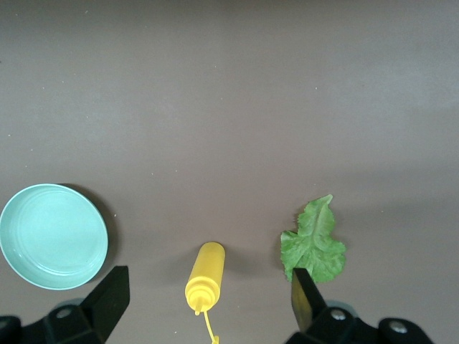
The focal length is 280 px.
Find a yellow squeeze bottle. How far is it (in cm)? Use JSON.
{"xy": [206, 271], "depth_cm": 39.4}
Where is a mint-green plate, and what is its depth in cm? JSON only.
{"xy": [54, 236], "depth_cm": 51.2}
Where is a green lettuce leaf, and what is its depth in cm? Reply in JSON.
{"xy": [313, 243], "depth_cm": 48.3}
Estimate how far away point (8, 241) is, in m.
0.505
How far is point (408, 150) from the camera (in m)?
0.467
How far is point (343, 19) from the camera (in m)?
0.443
